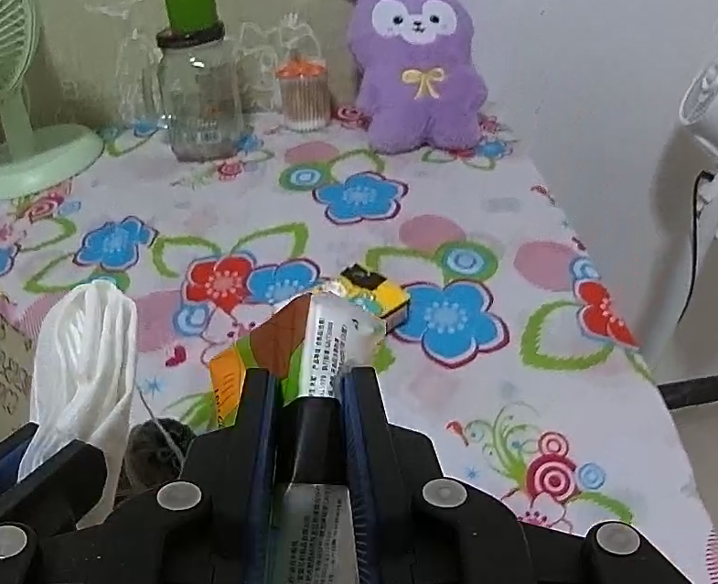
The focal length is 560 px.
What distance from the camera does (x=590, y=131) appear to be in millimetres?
720

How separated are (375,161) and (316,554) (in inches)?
19.24

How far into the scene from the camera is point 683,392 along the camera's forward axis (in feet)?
3.646

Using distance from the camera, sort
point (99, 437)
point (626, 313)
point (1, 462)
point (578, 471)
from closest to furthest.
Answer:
point (1, 462) → point (99, 437) → point (578, 471) → point (626, 313)

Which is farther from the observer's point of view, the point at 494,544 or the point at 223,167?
the point at 223,167

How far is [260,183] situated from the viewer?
1.739ft

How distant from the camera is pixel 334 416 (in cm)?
11.2

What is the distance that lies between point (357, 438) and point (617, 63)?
738 mm

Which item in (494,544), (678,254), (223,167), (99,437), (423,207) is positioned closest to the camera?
(494,544)

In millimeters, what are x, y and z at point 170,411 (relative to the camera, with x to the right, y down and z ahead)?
(-110, 72, 315)

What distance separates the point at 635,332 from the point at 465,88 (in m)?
0.648

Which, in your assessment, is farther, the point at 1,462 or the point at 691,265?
the point at 691,265

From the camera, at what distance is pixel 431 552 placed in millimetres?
76

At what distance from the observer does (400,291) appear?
360mm

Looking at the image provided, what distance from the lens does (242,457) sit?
9.0 centimetres

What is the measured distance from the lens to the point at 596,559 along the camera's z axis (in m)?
0.068

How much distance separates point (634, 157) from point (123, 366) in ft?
2.605

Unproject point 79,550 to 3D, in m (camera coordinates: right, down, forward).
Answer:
(-0.040, 0.039, 0.070)

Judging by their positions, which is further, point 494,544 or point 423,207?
point 423,207

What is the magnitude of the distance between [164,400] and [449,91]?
40.5 centimetres

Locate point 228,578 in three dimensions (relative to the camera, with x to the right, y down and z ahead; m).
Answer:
(-0.017, 0.040, 0.069)

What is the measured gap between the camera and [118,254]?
44.4 centimetres

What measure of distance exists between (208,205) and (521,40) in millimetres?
443
